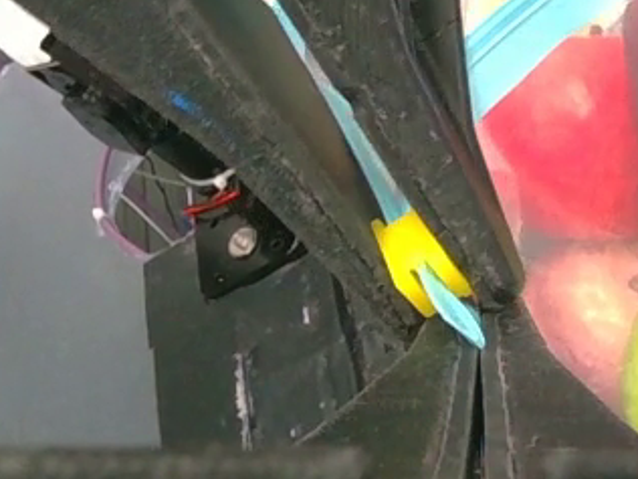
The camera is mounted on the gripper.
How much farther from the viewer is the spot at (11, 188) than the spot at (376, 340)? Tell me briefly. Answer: Around 25.8 centimetres, I think.
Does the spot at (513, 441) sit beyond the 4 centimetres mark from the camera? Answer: Yes.
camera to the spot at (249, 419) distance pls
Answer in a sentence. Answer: Its depth is about 47.7 centimetres.
